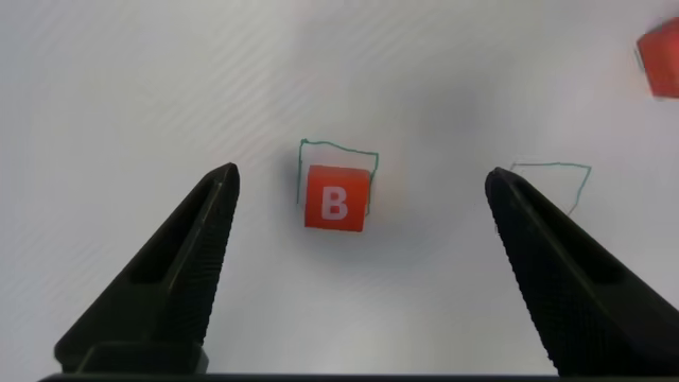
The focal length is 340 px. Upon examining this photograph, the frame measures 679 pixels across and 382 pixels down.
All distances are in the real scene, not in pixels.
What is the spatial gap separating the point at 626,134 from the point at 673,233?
0.240 feet

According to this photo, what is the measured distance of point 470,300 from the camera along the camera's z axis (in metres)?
0.210

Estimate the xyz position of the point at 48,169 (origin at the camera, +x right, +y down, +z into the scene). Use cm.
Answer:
(-14.9, -1.1, 17.7)

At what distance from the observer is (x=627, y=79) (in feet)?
0.530

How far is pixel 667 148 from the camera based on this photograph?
0.572 ft

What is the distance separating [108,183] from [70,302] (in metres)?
0.089

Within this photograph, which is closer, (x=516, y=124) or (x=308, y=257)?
(x=516, y=124)

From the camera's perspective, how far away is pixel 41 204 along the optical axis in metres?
0.184

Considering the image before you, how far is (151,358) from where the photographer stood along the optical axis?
0.061 metres

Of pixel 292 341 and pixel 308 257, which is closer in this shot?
pixel 308 257

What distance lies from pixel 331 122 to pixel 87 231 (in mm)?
150

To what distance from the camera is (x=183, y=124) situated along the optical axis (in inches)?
6.66

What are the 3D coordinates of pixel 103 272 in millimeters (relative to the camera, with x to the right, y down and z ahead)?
(-135, 49, 200)

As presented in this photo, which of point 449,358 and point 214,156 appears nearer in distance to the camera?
point 214,156

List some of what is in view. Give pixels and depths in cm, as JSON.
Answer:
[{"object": "pen-drawn square", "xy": [340, 149], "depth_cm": 17.4}]

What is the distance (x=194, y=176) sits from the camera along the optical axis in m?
0.179

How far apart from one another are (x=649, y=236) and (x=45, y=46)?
32.8 cm

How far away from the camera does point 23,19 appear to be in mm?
152
